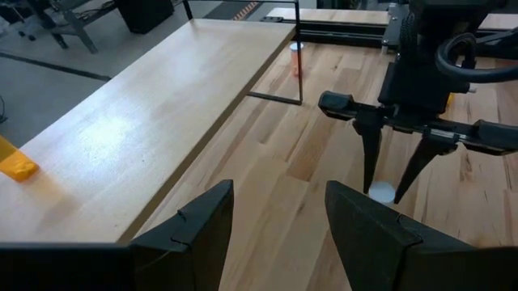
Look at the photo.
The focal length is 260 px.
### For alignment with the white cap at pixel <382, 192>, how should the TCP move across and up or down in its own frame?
Right by 14.8 centimetres and down by 11.6 centimetres

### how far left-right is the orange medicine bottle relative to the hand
Left by 24.4 centimetres

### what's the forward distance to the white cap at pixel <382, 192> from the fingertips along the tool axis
Roughly 20.4 centimetres

